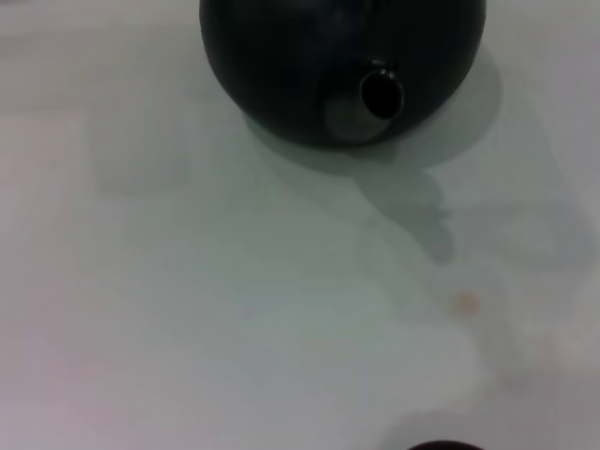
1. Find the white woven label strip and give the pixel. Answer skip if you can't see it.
skip
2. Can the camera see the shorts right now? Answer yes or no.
No
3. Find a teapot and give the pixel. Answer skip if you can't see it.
(309,65)
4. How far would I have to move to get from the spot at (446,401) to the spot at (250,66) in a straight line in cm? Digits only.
15.1
